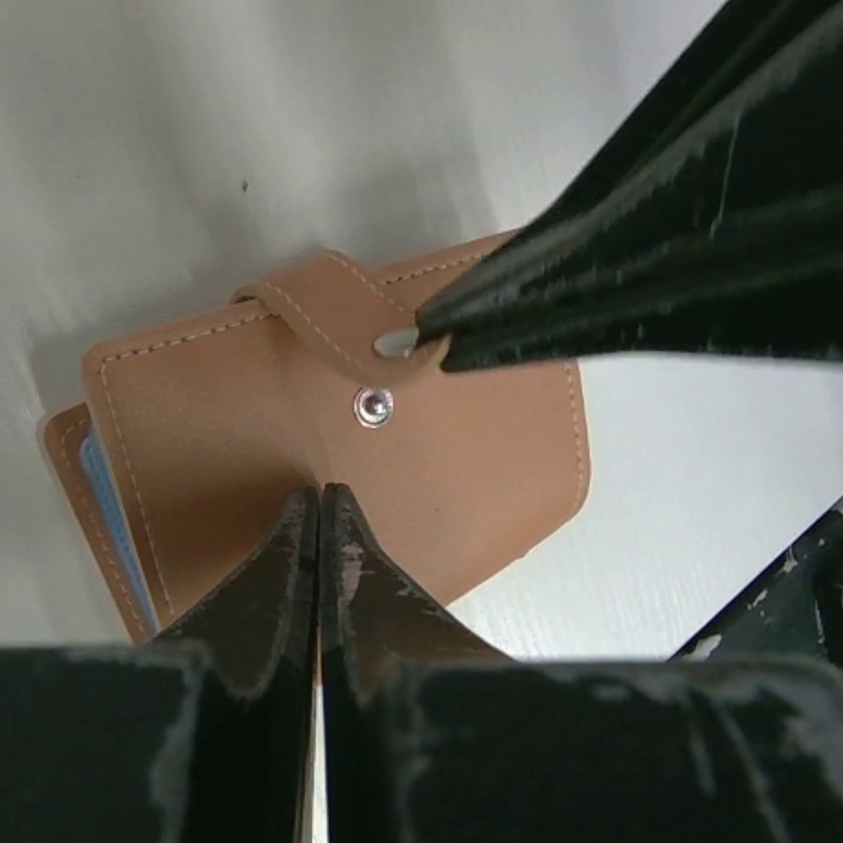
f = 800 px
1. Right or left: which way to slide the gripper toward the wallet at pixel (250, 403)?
Left.
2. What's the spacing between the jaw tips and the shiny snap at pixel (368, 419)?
About 18 mm.
